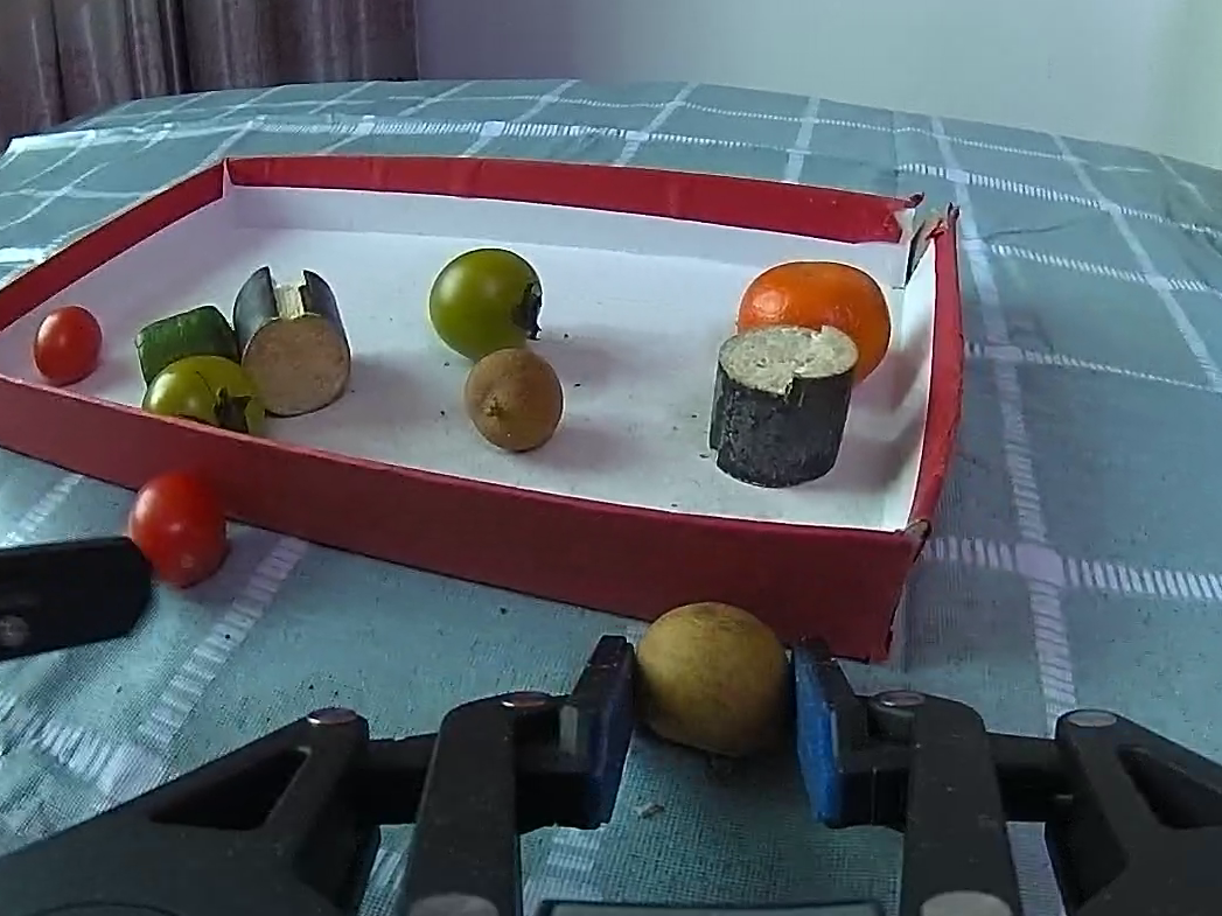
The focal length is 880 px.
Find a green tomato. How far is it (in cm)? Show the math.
Pixel: (483, 302)
Edge pixels: (431, 321), (540, 281)
Size in pixels = √((540 − 431)² + (321 − 281)²) = 116 px
True size ≈ 3.6 cm
Depth = focal length × true size ÷ size in pixels = 880 × 3.6 ÷ 116 = 27.3 cm
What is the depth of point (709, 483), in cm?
22.3
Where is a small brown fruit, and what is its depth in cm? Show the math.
Pixel: (516, 397)
Edge pixels: (491, 353), (538, 445)
Size in pixels = √((538 − 491)² + (445 − 353)²) = 103 px
True size ≈ 2.7 cm
Depth = focal length × true size ÷ size in pixels = 880 × 2.7 ÷ 103 = 23.1 cm
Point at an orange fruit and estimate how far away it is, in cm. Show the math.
Pixel: (814, 296)
Edge pixels: (754, 279), (889, 339)
Size in pixels = √((889 − 754)² + (339 − 279)²) = 148 px
True size ≈ 4.3 cm
Depth = focal length × true size ÷ size in pixels = 880 × 4.3 ÷ 148 = 25.6 cm
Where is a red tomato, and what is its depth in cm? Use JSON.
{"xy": [179, 523], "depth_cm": 17.4}
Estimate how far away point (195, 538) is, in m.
0.175
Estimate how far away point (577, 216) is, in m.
0.331
